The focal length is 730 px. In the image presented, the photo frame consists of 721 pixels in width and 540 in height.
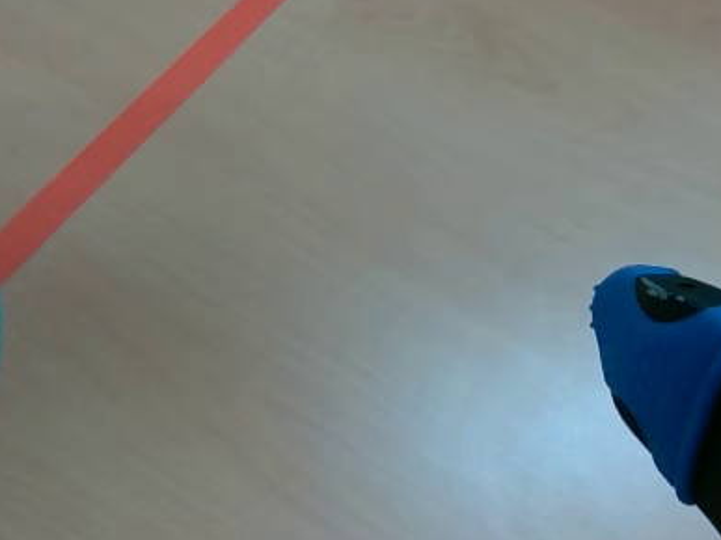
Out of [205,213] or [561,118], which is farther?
[561,118]

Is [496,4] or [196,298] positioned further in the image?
[496,4]

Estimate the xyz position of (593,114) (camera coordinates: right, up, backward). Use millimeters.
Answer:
(127, 85, -396)

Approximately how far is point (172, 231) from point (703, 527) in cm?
26.2

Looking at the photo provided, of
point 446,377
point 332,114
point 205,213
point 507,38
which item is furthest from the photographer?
point 507,38

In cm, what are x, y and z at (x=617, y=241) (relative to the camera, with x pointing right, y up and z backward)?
(12.7, 1.4, -35.9)

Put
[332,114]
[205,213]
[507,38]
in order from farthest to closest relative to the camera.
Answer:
[507,38] > [332,114] > [205,213]

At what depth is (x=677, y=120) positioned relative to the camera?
0.40 metres

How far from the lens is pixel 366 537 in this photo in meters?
0.28

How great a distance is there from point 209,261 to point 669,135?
0.26 m

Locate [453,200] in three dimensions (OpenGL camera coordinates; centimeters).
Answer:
(4.6, 3.4, -36.0)

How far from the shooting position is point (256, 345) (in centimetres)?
31.3

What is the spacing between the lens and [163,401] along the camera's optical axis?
0.975 ft

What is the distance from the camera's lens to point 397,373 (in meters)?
0.31

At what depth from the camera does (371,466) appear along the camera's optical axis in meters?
0.29

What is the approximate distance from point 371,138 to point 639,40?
18.2 cm

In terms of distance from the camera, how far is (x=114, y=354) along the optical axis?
0.999 feet

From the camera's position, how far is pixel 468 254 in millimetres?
346

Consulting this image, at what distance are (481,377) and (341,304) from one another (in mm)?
69

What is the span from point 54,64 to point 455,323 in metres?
0.24

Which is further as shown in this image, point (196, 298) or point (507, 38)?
point (507, 38)

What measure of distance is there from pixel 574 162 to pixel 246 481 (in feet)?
0.75

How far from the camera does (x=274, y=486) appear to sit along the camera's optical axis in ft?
0.94
